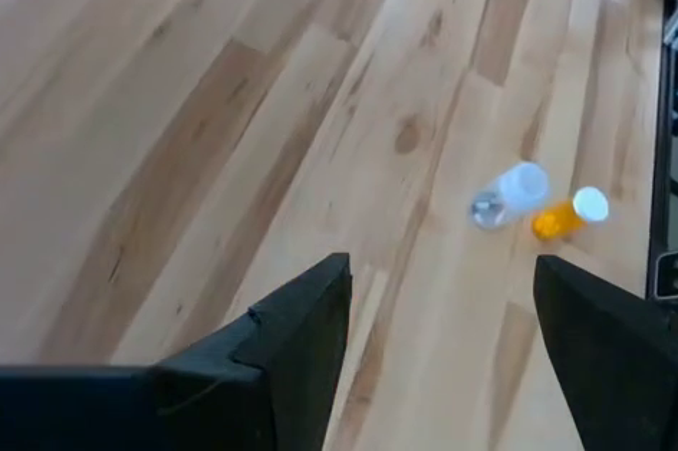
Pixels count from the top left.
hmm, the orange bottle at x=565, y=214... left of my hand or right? Right.
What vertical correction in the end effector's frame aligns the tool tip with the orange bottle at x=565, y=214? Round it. Down by 8 centimeters.
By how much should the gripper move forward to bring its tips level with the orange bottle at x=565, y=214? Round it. 23 centimeters.
